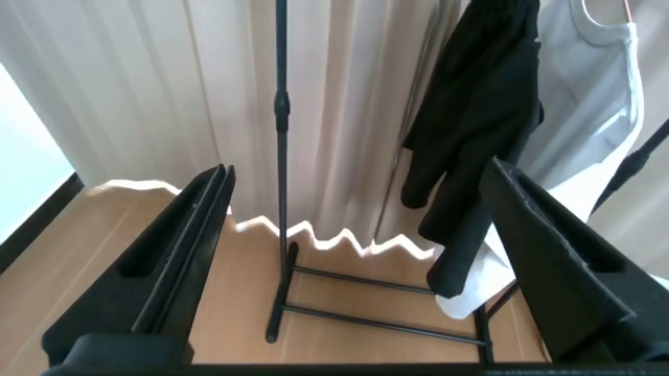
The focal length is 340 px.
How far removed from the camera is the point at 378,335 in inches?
47.47

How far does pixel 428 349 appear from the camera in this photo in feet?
3.865

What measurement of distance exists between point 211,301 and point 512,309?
1154mm

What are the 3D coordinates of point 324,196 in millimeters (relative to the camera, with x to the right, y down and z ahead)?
(-22, 31, 1266)

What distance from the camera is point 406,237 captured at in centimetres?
146.0

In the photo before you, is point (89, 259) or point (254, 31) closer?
point (254, 31)

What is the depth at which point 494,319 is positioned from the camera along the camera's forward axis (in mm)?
1268

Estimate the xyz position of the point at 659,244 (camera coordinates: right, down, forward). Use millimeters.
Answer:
(1183, 203, 1202)

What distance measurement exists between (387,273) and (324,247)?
11.29 inches

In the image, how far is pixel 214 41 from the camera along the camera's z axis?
906mm

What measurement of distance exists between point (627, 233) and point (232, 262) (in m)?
1.483

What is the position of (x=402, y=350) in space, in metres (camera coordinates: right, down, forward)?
(0.253, 0.564, 1.171)

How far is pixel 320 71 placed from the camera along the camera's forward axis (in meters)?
0.912

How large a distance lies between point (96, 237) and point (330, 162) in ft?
3.412

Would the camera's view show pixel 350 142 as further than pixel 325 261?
No

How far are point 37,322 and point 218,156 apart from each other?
0.821m

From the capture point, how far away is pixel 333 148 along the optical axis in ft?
3.581

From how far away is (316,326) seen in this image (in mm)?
1224

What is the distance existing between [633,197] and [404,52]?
90.8cm

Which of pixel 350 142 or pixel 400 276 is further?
pixel 400 276

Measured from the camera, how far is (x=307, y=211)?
1381 millimetres
